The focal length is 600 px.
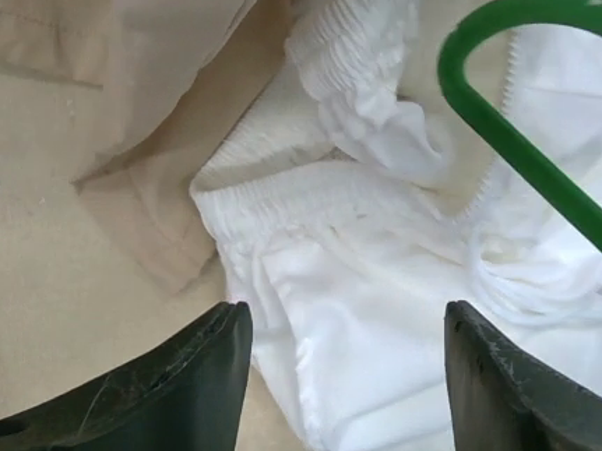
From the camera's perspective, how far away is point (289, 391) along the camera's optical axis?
0.31 meters

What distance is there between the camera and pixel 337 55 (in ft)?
0.75

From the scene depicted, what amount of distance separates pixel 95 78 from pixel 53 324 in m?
0.13

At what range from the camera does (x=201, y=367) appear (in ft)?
0.35

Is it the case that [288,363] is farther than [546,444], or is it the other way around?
[288,363]

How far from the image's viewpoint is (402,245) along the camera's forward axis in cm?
33.0

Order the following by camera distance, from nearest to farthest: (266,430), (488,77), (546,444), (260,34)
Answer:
(546,444), (488,77), (260,34), (266,430)

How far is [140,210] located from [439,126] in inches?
6.10

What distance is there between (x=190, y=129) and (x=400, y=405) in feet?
0.59

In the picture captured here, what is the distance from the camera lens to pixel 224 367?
12.2 cm

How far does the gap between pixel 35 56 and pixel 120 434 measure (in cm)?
27.1

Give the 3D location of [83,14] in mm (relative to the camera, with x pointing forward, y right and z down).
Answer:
(304, -105, -103)

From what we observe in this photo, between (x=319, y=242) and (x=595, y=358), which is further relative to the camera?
(x=595, y=358)

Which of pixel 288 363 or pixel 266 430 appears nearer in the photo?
pixel 288 363

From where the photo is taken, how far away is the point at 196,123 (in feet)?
1.00

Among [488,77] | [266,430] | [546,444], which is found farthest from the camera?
[266,430]

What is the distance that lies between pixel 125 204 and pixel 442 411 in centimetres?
20.4

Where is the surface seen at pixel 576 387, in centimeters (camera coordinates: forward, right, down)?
(8.8, 4.2, 2.5)

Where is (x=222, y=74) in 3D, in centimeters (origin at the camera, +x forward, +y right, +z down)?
(30.0, -3.7, -7.4)

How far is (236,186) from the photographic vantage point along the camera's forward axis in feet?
1.01

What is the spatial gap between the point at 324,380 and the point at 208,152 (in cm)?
12.9

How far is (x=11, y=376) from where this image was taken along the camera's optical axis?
1.043ft

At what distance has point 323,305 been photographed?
0.977 ft
